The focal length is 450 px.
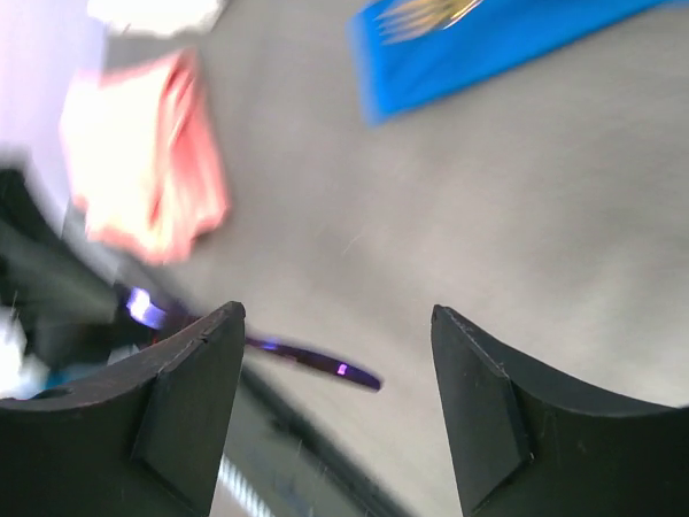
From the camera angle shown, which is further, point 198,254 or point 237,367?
point 198,254

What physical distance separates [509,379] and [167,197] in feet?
1.54

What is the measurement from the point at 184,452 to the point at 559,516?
0.07m

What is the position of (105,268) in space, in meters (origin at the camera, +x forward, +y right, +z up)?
(0.691, -0.371, -0.015)

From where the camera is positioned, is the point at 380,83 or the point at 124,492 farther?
the point at 380,83

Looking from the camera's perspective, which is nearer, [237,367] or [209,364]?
[209,364]

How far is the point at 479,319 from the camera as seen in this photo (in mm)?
315

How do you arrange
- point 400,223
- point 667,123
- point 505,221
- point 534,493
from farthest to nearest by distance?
point 400,223, point 505,221, point 667,123, point 534,493

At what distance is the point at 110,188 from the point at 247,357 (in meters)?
0.27

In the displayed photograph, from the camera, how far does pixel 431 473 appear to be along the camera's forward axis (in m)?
0.35

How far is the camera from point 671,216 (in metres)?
0.24

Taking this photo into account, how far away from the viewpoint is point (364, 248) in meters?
0.37

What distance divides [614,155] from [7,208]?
14.65 inches

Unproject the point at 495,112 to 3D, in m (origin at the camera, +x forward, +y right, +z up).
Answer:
(0.293, 0.099, 0.096)

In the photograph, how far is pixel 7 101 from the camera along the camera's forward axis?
63.0cm

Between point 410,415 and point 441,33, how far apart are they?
28.2 cm

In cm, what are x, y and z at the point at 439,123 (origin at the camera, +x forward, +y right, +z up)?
(32.0, 6.7, 9.6)

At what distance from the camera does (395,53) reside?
1.019 feet

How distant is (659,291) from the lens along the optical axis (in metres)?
0.25

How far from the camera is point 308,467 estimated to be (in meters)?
0.44

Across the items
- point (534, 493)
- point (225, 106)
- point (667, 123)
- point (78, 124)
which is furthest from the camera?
point (78, 124)

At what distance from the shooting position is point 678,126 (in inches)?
9.21

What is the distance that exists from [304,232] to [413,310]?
0.423 ft
